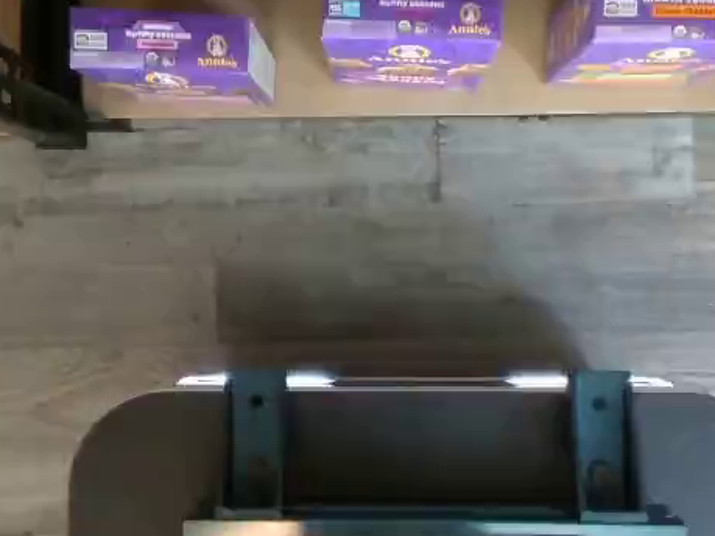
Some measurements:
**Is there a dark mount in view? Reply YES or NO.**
YES

